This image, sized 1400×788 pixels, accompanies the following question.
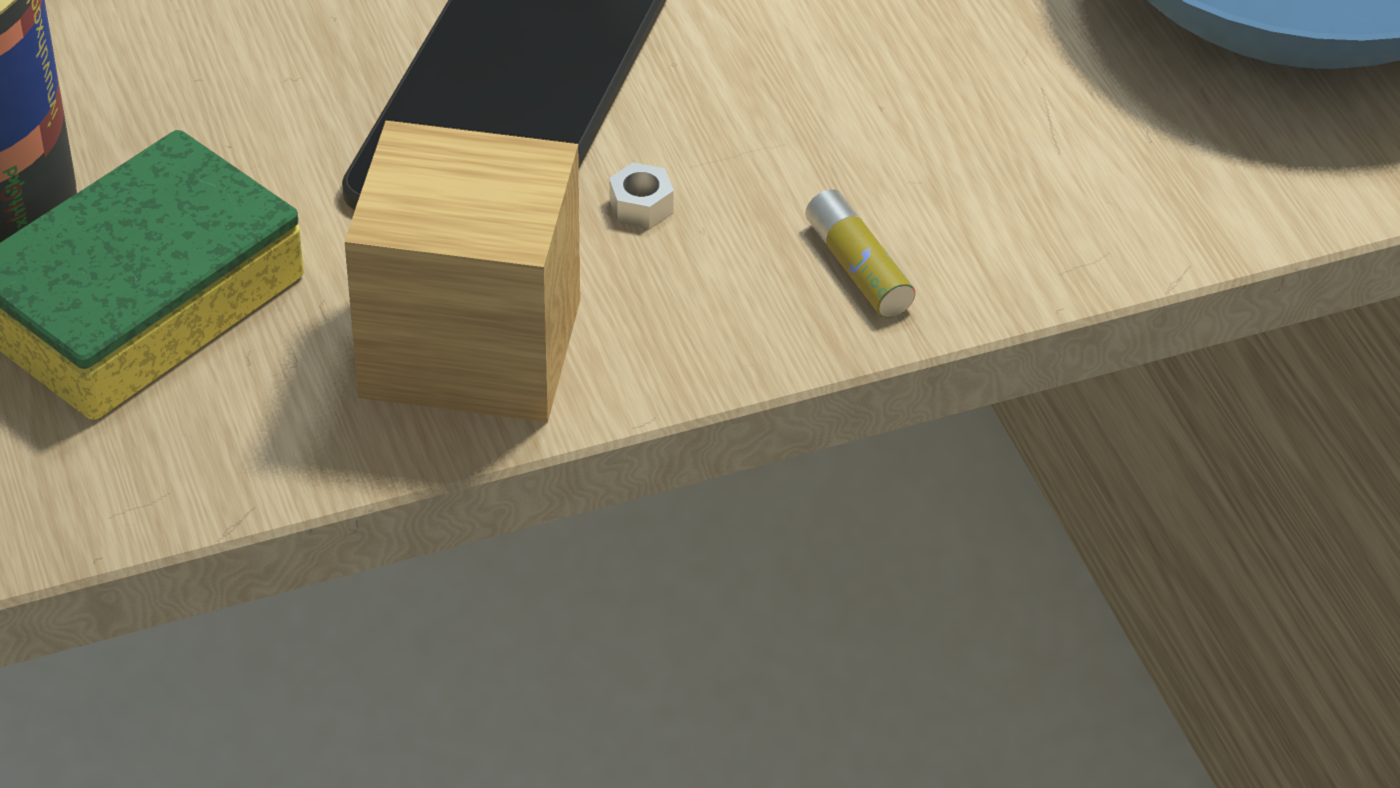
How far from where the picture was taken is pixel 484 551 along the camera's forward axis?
197.0cm

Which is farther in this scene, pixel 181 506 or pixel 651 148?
pixel 651 148

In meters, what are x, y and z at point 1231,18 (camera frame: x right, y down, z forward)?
(0.178, -0.126, 1.065)

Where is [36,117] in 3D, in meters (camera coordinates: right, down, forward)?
(-0.210, -0.087, 1.006)

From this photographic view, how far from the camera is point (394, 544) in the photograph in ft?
3.24

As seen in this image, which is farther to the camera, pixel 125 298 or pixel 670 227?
pixel 670 227

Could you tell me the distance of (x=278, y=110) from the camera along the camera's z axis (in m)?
1.10

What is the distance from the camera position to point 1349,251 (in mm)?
1059

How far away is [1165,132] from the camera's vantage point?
1097 millimetres

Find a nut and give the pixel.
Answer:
(641, 184)

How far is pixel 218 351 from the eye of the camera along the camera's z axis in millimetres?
1018

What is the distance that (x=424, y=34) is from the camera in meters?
1.12

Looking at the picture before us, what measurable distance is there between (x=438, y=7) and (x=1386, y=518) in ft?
2.08

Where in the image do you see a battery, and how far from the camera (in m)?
(860, 253), 1.034 m

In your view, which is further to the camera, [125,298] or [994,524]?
[994,524]

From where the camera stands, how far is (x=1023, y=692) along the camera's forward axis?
1902 mm

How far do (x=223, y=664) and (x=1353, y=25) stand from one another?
0.98 metres

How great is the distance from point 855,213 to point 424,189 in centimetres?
15.6

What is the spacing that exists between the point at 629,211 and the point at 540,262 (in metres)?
0.11
